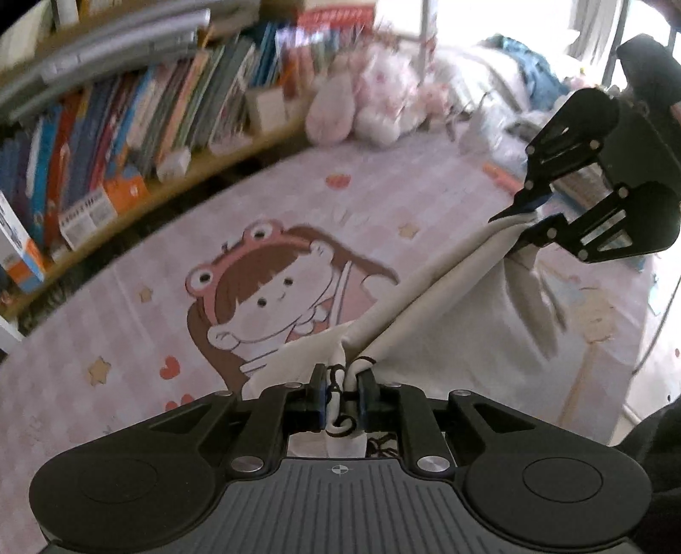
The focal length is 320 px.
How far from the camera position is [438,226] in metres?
0.383

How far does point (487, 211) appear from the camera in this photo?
402 mm

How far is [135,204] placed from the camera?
0.381m

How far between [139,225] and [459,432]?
0.500 meters

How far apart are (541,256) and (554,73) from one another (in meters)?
1.591

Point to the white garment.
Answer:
(447, 341)

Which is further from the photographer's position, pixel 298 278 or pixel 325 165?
pixel 325 165

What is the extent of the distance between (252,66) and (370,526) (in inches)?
22.85

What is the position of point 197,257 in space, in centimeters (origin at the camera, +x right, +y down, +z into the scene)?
(-17.8, -4.5, 36.5)

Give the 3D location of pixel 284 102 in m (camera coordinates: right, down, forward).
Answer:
(-0.098, -0.333, 0.476)

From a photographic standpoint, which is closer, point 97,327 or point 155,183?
point 97,327

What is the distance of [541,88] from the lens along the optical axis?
1.007 metres

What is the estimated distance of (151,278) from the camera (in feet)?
1.141

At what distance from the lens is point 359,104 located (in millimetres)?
458

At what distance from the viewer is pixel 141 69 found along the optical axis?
29.4 cm

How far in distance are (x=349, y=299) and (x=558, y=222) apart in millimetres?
208

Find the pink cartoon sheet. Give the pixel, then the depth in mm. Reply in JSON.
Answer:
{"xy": [128, 320], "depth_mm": 312}

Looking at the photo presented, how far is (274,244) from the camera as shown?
1.219 ft

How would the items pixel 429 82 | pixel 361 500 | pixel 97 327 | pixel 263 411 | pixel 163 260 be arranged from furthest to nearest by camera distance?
pixel 429 82 > pixel 163 260 > pixel 97 327 > pixel 263 411 > pixel 361 500
